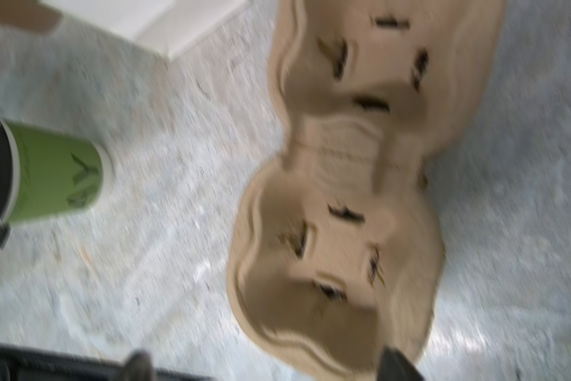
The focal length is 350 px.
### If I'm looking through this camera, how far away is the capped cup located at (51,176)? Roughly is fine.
11 in.

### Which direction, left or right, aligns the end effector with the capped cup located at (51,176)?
Left.

